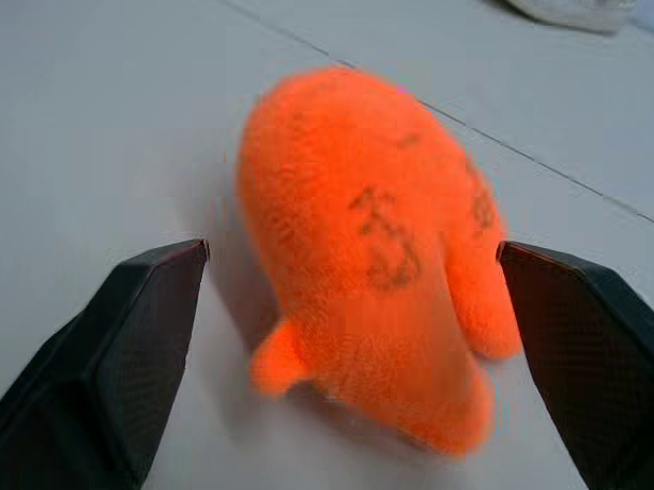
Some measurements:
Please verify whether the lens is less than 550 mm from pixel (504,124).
yep
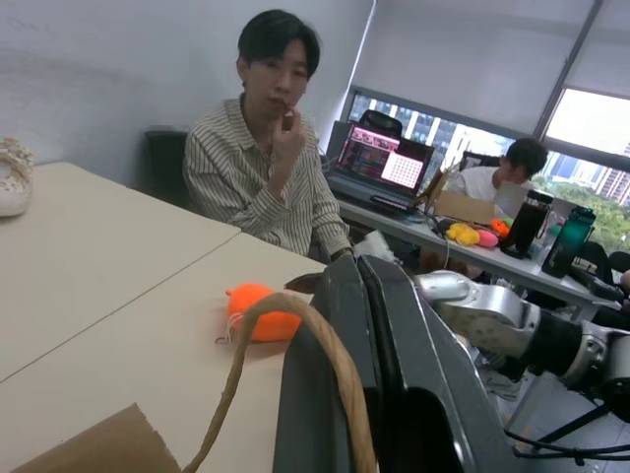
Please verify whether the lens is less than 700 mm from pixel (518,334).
yep
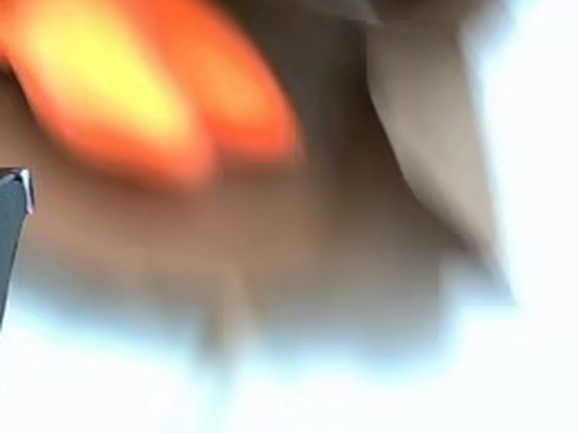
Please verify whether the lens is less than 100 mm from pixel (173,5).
nope
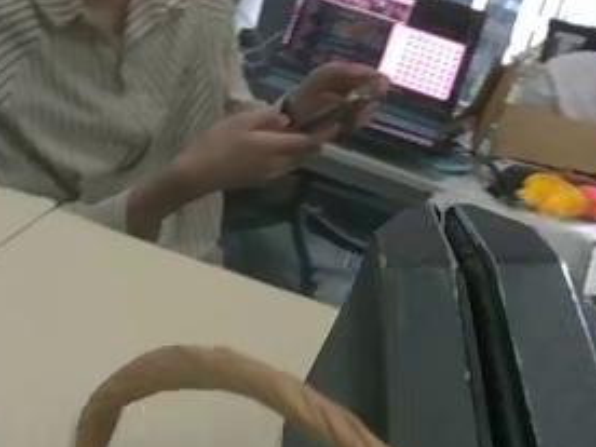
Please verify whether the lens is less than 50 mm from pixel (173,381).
nope
